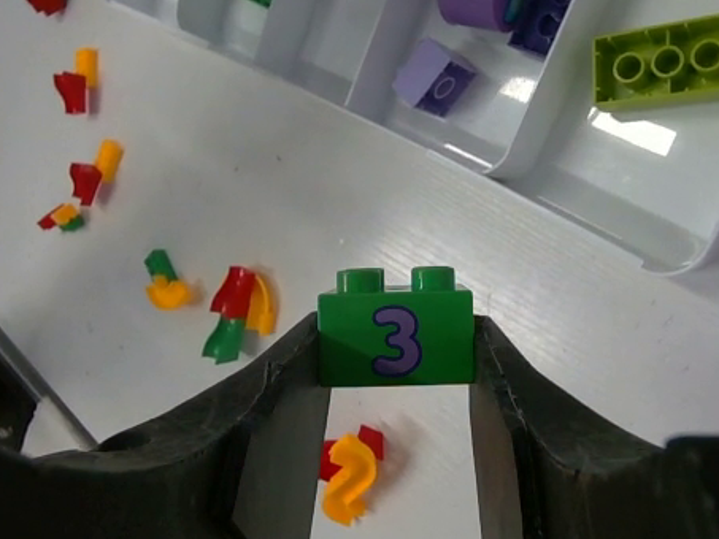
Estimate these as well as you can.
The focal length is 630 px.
Can the camera see the dark green brick right now? Write 1 for yes and 0 for no.
Answer: 1
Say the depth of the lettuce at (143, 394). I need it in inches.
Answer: The camera can't see the lettuce from here.
